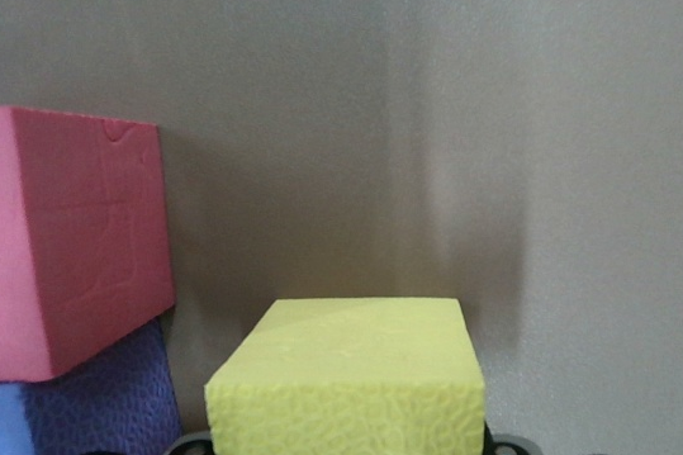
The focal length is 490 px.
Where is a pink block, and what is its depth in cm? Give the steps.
Location: (76, 235)
Edge pixels: (79, 115), (79, 363)
Span in the image = 363 − 115 = 248 px
True span ≈ 6.0 cm
Depth = focal length × true span ÷ span in the image = 490 × 6.0 ÷ 248 = 11.9 cm
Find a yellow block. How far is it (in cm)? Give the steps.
Location: (346, 406)
Edge pixels: (209, 418), (483, 418)
Span in the image = 483 − 209 = 274 px
True span ≈ 5.9 cm
Depth = focal length × true span ÷ span in the image = 490 × 5.9 ÷ 274 = 10.6 cm
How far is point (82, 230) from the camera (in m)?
0.12
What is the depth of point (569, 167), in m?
0.15
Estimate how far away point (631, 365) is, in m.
0.16
